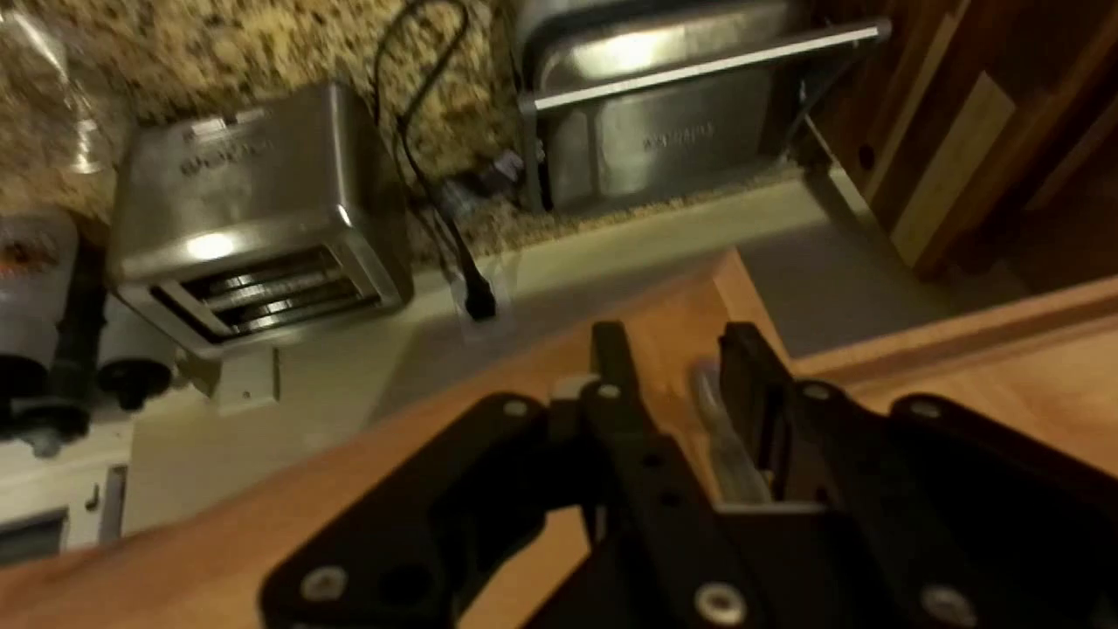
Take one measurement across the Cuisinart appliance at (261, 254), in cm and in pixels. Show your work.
Real size ≈ 24.2 cm
Edge pixels: (224, 116), (285, 342)
Apparent size = sqrt((285 - 224)^2 + (342 - 116)^2) = 234 px
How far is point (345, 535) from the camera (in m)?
0.088
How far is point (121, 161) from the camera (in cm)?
67.7
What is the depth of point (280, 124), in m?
0.650
